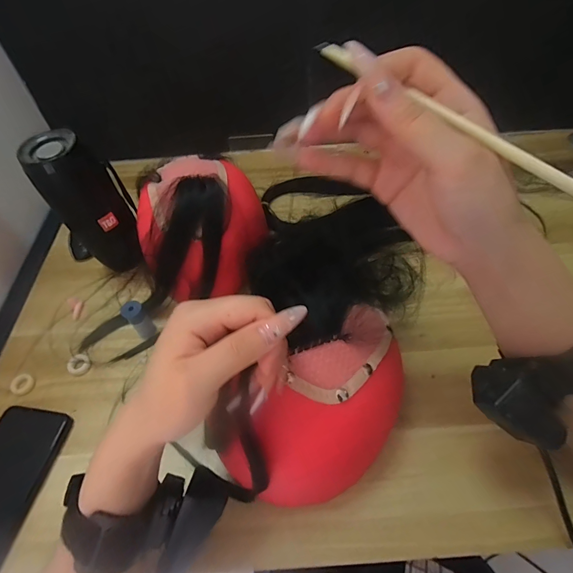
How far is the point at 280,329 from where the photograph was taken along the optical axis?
0.659 feet

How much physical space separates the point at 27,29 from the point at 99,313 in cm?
42.2

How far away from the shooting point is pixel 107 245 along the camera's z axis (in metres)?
0.448

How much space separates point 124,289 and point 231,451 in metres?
0.273

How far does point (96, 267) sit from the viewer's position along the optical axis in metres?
0.495

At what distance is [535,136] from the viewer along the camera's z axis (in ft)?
1.980

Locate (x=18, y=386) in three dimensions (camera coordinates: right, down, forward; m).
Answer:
(-0.294, 0.109, 0.388)

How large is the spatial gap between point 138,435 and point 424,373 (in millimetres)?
296

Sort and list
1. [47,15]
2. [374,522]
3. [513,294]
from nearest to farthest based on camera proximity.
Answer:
[513,294], [374,522], [47,15]

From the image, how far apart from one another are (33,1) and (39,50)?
58 mm

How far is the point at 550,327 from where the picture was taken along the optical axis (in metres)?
0.214

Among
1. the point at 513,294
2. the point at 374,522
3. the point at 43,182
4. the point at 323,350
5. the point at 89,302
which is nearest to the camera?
the point at 513,294

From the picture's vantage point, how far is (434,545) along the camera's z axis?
296 millimetres

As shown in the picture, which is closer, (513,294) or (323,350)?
(513,294)

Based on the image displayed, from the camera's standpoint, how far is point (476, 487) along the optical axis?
306 millimetres

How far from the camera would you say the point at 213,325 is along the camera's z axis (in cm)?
19.8

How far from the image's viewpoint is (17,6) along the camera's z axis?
0.485 meters

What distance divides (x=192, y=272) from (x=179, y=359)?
0.696ft

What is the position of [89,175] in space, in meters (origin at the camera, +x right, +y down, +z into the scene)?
(-0.226, -0.127, 0.405)

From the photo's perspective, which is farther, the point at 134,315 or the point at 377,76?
the point at 134,315

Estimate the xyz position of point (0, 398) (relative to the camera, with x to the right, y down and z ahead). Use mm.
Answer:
(-314, 123, 388)

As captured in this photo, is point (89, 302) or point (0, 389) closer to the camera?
point (0, 389)

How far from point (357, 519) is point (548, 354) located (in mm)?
210
